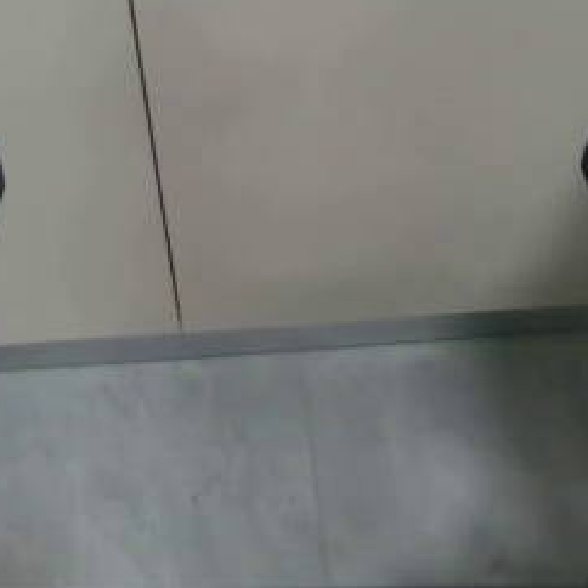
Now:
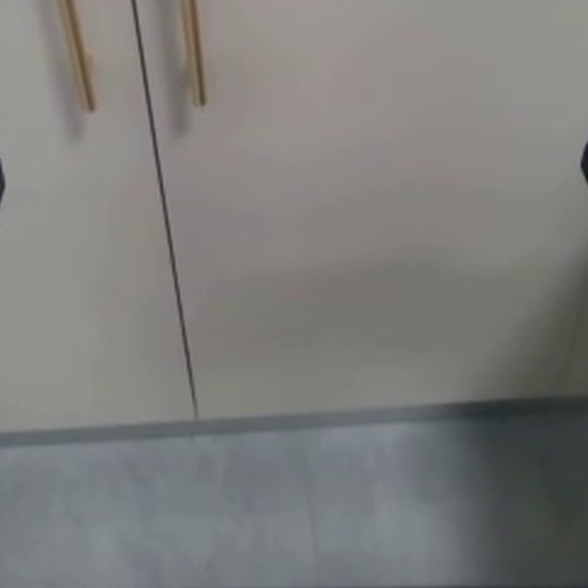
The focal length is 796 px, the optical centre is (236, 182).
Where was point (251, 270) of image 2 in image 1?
[240, 137]
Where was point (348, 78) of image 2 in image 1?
out of view
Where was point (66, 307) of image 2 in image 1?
[27, 183]
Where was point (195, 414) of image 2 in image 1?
[180, 327]
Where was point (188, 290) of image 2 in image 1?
[168, 162]
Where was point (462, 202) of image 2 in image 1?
[486, 49]
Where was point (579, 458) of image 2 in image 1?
out of view
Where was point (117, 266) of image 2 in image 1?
[85, 127]
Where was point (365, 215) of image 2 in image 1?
[373, 63]
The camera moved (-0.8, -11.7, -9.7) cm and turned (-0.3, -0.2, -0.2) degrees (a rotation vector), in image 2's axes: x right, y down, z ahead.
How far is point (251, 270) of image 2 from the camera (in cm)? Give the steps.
Match in image 1: (240, 137)
Lens distortion: small
Without the rotation = (240, 137) rotated by (0.3, 0.2, 0.2) degrees = (243, 133)
Shift in y = 133 - 270 = -137 px
Pixels from centre = 133 - 182 = -49 px
Depth = (focal length * move down - pixels from centre * move ahead) / shift = (796 * (-11.7) - (-49) * (-9.7)) / (-137) = (-9313.2 - 475.3) / (-137) = -9788.5 / (-137) = 71.4 cm
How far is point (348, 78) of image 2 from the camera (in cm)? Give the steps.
Match in image 1: out of view, so can't triangulate
Depth ~ 58.3 cm
